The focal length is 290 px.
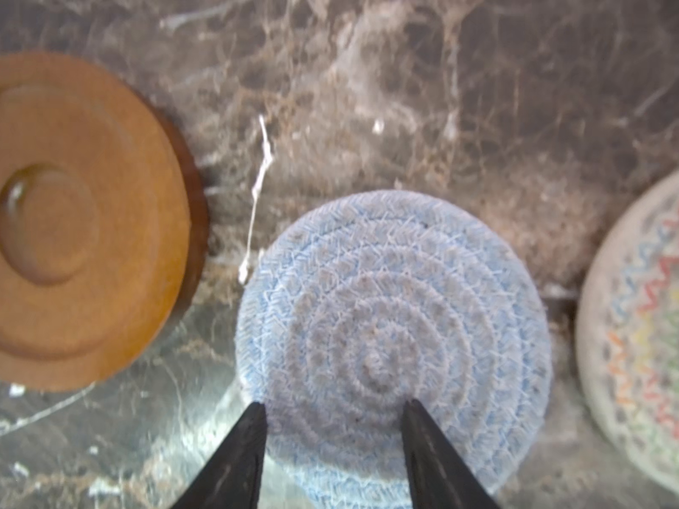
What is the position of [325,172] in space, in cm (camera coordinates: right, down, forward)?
(-0.5, -2.6, 9.9)

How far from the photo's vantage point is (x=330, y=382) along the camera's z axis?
0.096 metres

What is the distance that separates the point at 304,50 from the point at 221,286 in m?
0.083

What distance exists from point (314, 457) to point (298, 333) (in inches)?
1.64

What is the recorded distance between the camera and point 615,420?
9.3cm

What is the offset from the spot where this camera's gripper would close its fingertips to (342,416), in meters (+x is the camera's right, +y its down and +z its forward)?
(0.004, 0.001, 0.003)

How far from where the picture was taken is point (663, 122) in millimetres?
93

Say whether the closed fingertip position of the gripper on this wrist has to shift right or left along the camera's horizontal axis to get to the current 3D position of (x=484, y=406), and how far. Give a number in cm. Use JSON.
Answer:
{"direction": "right", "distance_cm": 5.1}

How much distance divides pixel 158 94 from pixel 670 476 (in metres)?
0.207

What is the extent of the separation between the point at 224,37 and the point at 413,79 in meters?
0.067

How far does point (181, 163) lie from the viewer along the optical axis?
93 mm

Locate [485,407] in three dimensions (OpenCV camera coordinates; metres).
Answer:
(0.048, 0.047, 0.095)

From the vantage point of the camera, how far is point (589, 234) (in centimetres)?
9.5

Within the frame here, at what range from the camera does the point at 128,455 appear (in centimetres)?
11.0

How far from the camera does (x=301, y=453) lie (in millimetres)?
99

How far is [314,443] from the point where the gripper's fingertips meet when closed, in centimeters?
1.3

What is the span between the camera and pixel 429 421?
81 mm

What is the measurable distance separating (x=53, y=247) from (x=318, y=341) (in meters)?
0.101

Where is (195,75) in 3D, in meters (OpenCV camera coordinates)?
(-0.051, -0.060, 0.100)

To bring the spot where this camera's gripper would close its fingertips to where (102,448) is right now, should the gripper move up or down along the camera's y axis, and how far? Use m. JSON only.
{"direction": "down", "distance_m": 0.022}

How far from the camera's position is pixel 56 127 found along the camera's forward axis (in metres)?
0.095

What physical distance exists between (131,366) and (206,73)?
106mm
